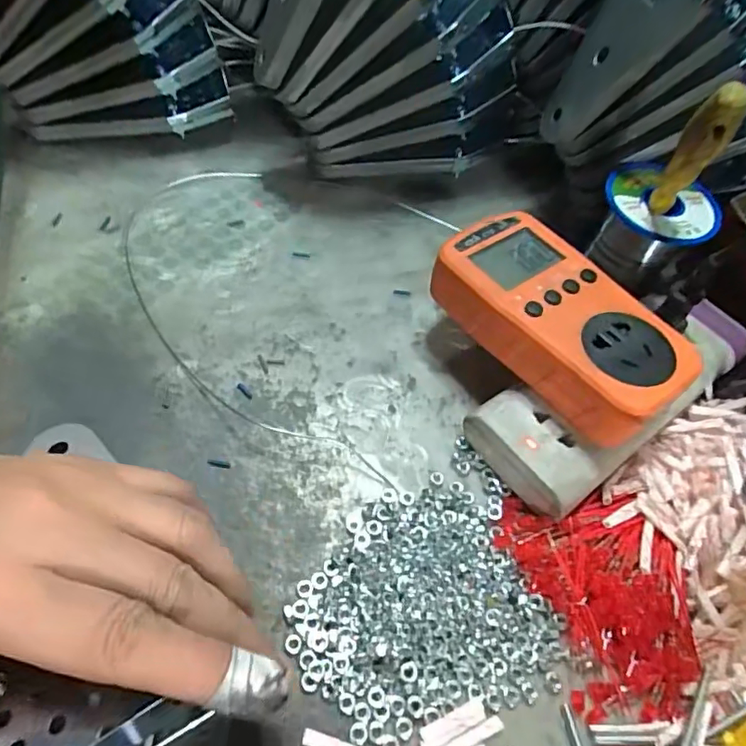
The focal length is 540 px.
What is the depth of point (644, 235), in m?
0.304
